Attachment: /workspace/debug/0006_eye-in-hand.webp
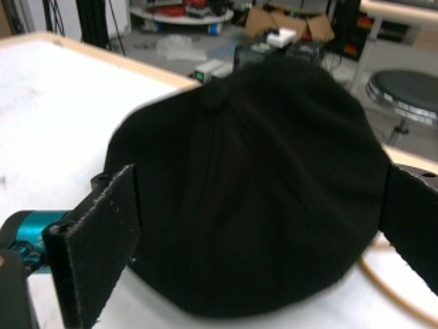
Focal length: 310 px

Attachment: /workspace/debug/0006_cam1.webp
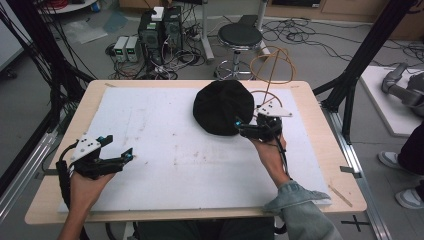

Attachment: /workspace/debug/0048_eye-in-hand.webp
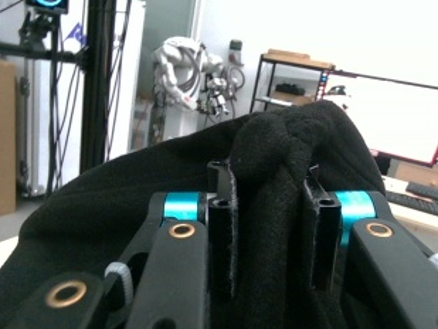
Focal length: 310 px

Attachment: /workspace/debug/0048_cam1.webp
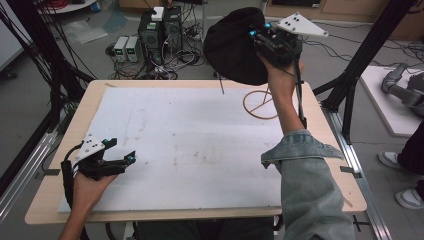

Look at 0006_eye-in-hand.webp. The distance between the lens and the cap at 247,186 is 17.6 centimeters.
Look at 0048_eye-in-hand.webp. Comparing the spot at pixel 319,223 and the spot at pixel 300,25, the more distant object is the spot at pixel 300,25.
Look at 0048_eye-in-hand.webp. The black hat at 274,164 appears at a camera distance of 9.0 centimeters.
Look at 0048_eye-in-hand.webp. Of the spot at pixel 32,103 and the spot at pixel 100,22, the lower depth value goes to the spot at pixel 100,22.
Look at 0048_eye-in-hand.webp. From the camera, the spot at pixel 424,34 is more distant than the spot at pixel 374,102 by 96.5 centimeters.
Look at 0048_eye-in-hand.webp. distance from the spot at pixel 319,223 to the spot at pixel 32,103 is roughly 200.8 centimeters
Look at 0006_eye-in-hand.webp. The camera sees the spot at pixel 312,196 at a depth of 17.9 centimeters.
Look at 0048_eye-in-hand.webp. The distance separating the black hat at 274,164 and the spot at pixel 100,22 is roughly 129.9 centimeters.
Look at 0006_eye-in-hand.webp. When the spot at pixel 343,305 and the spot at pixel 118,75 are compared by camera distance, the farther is the spot at pixel 118,75.
